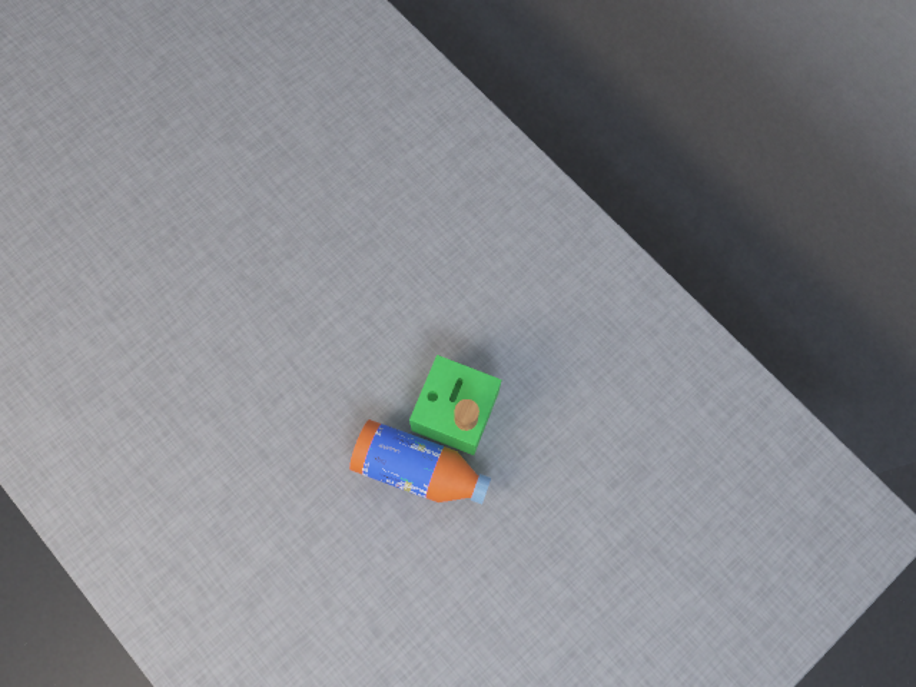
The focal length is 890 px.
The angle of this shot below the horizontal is 74°.
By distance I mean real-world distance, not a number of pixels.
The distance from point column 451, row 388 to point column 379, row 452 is 102 mm.
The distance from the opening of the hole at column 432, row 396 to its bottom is 11 mm.
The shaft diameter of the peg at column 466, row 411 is 25 mm.
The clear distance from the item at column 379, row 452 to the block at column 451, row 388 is 7 mm.
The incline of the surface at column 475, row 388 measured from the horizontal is 0°.
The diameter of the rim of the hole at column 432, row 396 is 12 mm.
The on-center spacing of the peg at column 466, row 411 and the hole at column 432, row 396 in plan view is 43 mm.
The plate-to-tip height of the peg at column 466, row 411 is 39 mm.
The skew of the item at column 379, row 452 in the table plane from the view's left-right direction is 20°.
